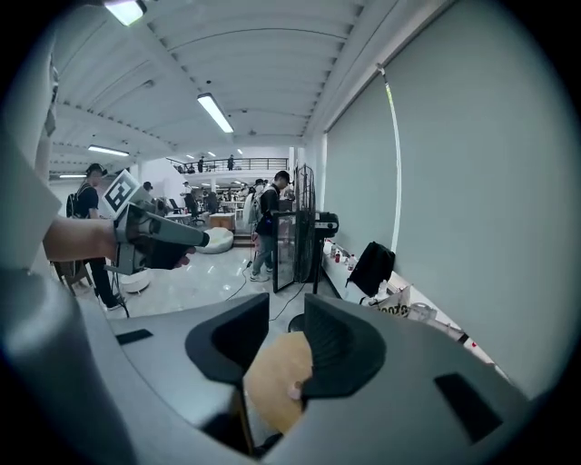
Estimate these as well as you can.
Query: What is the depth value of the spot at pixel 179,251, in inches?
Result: The spot at pixel 179,251 sits about 8.0 in away.
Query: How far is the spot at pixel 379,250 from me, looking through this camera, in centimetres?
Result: About 109.2 cm from the camera.
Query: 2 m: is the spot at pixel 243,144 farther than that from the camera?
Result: Yes
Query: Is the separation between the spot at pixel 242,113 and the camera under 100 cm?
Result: No
